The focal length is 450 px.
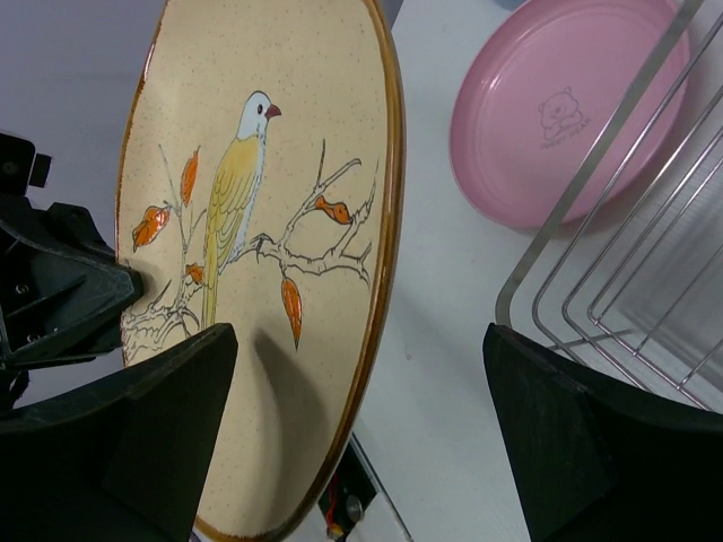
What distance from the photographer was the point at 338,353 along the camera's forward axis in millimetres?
106

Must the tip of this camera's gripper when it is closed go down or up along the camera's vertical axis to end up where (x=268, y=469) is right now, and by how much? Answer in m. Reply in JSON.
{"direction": "down", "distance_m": 0.036}

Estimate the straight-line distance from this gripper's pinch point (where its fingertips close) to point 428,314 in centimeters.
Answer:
32.8

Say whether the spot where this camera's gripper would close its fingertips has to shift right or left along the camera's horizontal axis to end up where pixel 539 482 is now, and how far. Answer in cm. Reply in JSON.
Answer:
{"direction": "right", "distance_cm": 4.1}

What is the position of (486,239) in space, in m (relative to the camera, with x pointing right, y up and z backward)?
(0.121, 0.027, -0.418)

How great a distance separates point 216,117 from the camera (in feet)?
0.573

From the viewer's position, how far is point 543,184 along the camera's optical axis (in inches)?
14.64

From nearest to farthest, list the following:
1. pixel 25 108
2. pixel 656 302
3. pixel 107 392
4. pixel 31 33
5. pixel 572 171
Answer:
pixel 107 392 < pixel 656 302 < pixel 572 171 < pixel 31 33 < pixel 25 108

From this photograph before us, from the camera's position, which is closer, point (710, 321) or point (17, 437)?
point (17, 437)

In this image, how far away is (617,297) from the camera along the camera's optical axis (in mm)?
318

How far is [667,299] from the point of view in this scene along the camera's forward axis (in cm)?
29.3

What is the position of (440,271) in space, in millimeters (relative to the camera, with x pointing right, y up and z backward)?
(85, -3, -460)

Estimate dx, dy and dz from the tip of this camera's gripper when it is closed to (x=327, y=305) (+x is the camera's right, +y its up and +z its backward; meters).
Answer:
(-0.008, 0.012, 0.036)

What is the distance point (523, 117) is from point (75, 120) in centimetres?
47.9

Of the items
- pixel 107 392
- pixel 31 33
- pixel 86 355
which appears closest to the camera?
pixel 107 392

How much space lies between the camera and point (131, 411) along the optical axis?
8.3 cm

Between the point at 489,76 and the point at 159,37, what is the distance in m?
0.318

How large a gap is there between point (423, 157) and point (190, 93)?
34.5 centimetres

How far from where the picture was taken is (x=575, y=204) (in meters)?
0.341

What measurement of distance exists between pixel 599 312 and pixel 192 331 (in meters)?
0.288

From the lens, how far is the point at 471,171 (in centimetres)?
43.0

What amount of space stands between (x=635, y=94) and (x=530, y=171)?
158 millimetres

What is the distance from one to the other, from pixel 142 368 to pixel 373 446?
1.511ft

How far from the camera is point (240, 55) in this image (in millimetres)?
161

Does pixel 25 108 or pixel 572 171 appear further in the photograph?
pixel 25 108

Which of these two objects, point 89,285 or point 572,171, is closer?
point 89,285

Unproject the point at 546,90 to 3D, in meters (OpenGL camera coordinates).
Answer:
(0.161, 0.152, -0.377)
